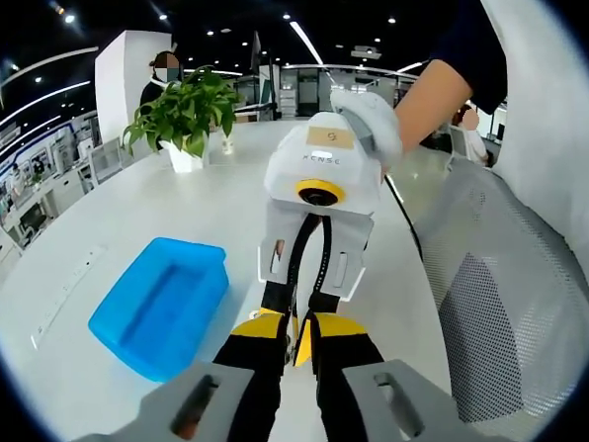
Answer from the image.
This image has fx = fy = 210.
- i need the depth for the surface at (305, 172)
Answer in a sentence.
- The range from the camera to the surface at (305, 172) is 10.3 cm.
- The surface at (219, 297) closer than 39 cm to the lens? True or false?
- True.
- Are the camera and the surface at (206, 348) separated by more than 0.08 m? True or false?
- True.
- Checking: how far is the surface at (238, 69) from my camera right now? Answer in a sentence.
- The distance between the lens and the surface at (238, 69) is 422.9 cm.
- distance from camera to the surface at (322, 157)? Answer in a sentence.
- The distance between the lens and the surface at (322, 157) is 9.8 cm.
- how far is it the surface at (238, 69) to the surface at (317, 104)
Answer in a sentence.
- In the real scene, the surface at (238, 69) and the surface at (317, 104) are separated by 244.7 cm, point to point.
